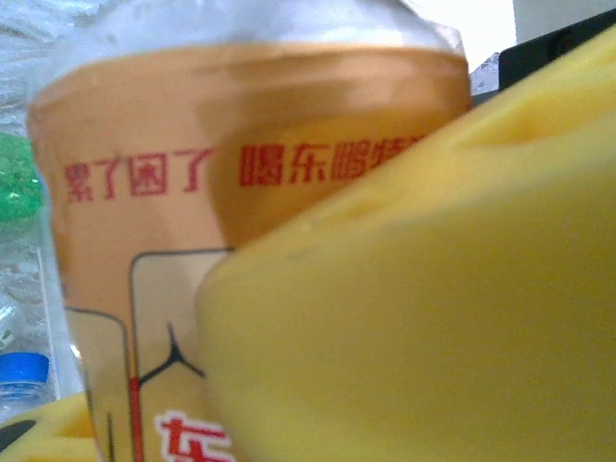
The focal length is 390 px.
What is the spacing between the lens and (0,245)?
0.925 ft

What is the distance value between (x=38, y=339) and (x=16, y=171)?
11.3 centimetres

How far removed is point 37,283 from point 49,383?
0.275 feet

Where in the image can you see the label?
[186,191]

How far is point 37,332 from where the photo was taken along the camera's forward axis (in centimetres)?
26.9

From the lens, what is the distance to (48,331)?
270 millimetres

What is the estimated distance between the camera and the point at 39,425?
6.5 centimetres

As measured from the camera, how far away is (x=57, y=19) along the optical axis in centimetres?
39.6

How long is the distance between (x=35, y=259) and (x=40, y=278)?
15 mm

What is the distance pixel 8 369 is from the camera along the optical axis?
8.93 inches

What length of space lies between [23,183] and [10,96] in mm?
129

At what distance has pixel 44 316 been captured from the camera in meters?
0.28

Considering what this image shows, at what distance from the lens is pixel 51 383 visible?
0.23 meters

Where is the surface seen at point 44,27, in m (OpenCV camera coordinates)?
(-0.258, -0.199, 0.384)

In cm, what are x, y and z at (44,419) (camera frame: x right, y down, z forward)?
(-4.6, 3.3, 6.9)
